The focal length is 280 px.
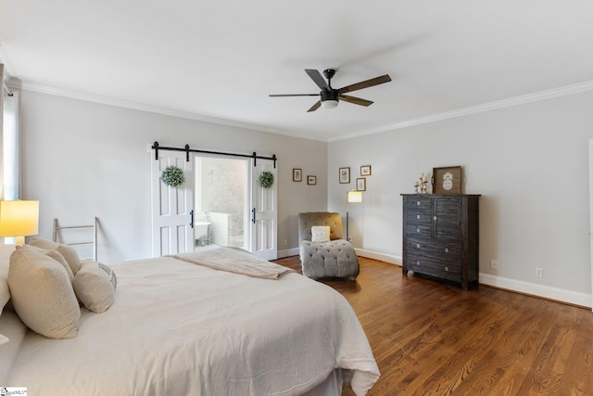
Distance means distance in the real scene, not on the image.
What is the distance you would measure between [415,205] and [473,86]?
6.00ft

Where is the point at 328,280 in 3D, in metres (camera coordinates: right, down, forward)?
(0.49, 1.27, 4.31)

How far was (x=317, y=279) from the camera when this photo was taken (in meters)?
4.39

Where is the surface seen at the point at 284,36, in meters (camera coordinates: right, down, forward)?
(-0.09, -1.32, 2.29)

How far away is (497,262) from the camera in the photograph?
3.99 meters

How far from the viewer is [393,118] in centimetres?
480

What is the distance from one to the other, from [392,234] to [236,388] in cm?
453

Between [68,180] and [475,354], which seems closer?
[475,354]

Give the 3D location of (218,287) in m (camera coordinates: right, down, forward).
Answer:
(-0.52, 0.59, 1.84)

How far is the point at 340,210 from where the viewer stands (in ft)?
20.6

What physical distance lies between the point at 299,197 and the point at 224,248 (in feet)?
10.5

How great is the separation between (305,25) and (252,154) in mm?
3279

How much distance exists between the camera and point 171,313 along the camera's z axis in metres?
1.45

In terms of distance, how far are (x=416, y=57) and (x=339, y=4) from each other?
1.12m

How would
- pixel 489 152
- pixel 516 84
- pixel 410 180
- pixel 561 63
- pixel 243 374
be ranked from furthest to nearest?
pixel 410 180
pixel 489 152
pixel 516 84
pixel 561 63
pixel 243 374

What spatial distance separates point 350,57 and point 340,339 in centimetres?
238

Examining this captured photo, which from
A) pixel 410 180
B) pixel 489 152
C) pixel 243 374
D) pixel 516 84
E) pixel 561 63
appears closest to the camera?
pixel 243 374

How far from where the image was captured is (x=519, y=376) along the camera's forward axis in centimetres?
207

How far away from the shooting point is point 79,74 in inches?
120

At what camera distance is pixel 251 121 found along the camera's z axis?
496cm

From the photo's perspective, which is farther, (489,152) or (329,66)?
(489,152)

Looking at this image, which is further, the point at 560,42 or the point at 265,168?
the point at 265,168

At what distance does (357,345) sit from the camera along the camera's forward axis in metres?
1.71
